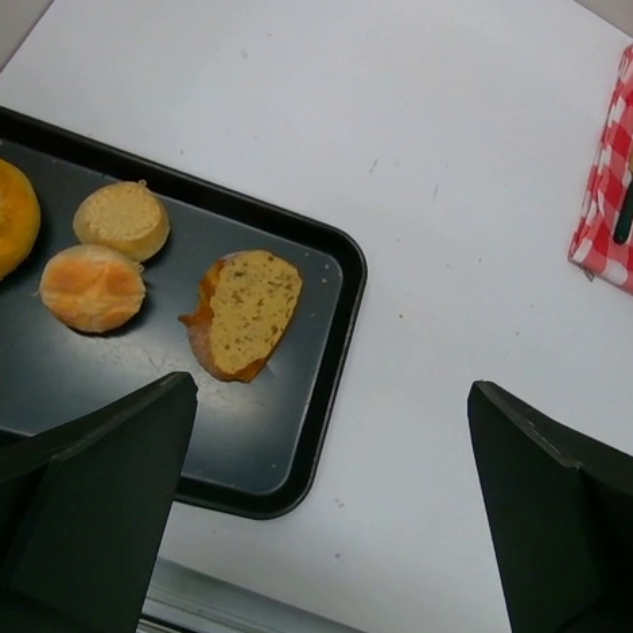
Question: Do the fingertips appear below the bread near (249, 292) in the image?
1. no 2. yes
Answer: 2. yes

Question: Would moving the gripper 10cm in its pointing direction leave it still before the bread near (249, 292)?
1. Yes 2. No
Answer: 1. Yes

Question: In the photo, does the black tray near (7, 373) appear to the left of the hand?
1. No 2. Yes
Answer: 2. Yes

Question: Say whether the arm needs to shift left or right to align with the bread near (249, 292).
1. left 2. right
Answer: 1. left

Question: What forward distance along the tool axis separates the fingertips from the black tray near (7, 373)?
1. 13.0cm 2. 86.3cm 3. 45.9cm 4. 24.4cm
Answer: 1. 13.0cm

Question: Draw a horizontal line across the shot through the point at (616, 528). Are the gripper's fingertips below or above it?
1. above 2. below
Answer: 1. above

